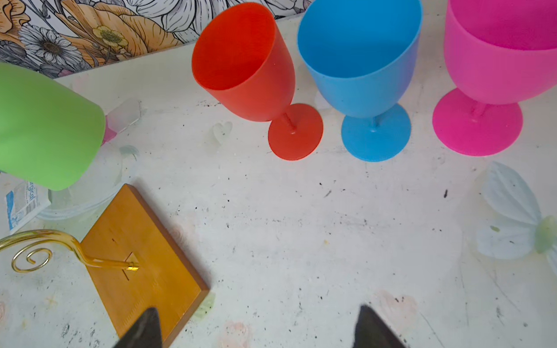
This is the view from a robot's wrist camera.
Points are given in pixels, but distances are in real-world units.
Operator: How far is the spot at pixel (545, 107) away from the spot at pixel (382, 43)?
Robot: About 17.4 centimeters apart.
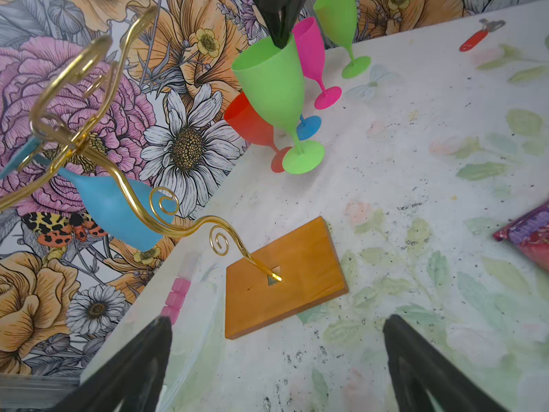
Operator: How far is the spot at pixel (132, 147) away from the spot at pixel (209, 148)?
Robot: About 18.4 centimeters apart.
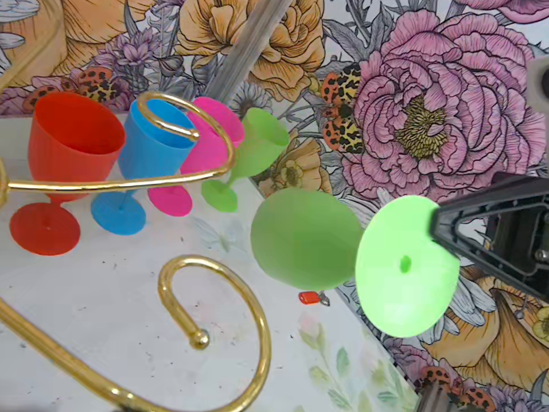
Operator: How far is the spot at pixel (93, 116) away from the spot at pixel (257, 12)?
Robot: About 47.1 centimeters apart.
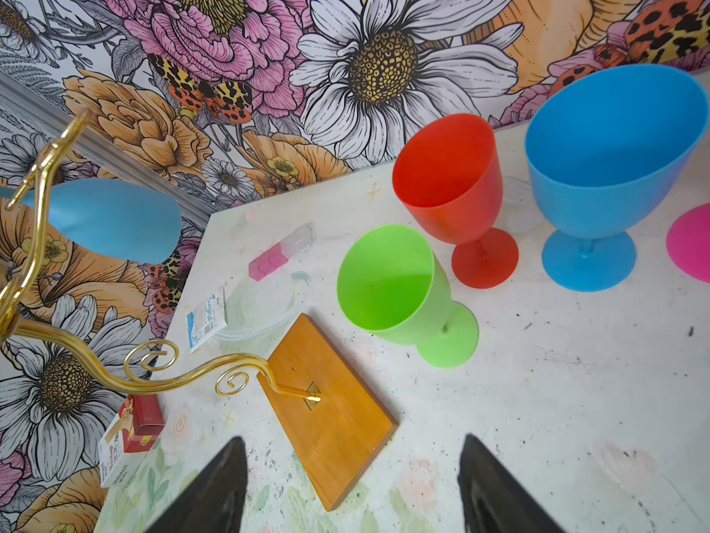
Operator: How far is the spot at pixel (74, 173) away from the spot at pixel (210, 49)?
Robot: About 44.3 centimeters apart.
